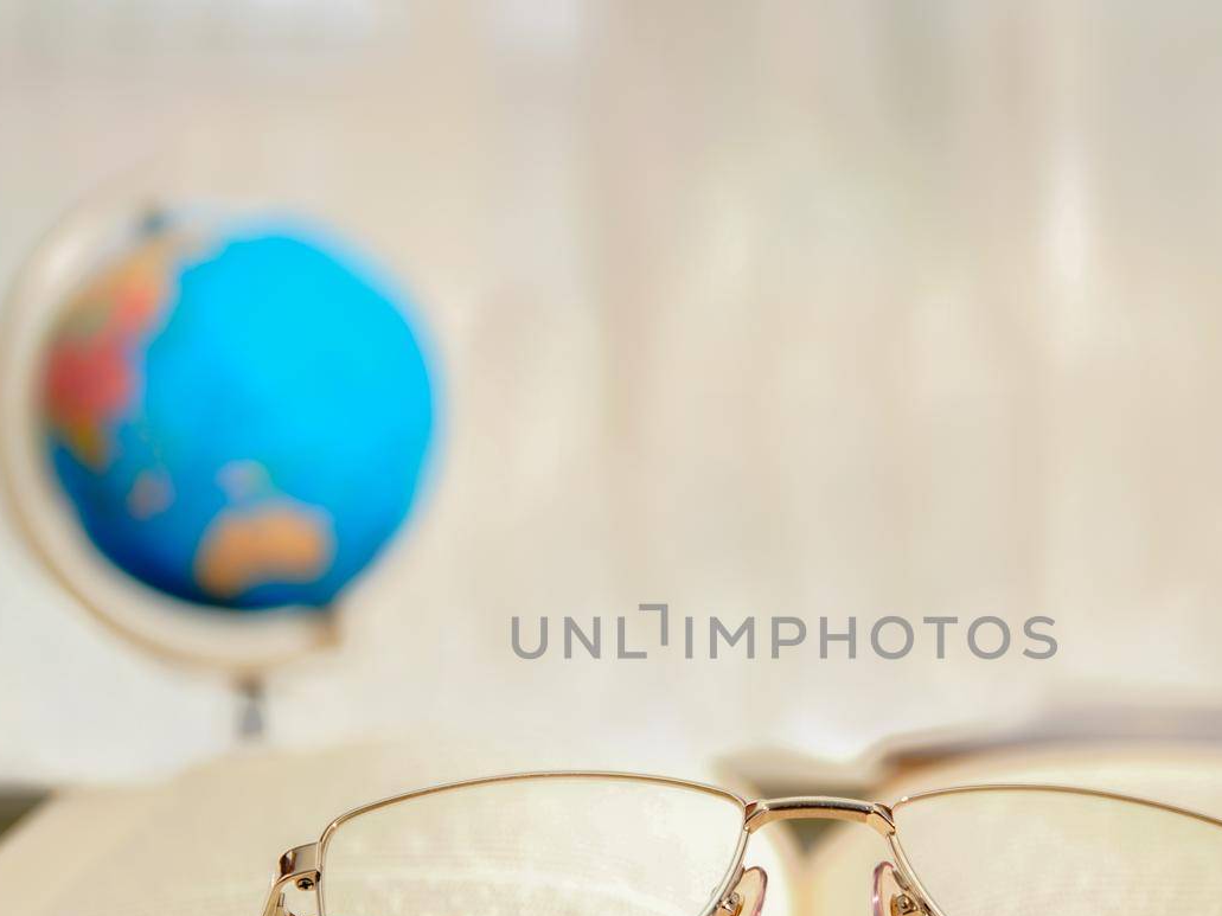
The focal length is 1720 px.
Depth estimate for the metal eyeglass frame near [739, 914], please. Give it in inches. 8.6 in
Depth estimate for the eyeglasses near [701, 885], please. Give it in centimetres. 22.7 cm
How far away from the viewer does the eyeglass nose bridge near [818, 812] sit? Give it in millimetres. 226 mm
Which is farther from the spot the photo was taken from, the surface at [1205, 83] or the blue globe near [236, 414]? The surface at [1205, 83]
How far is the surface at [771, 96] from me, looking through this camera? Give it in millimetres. 566 mm
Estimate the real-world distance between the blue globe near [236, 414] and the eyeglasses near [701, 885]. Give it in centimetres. 21.9 cm
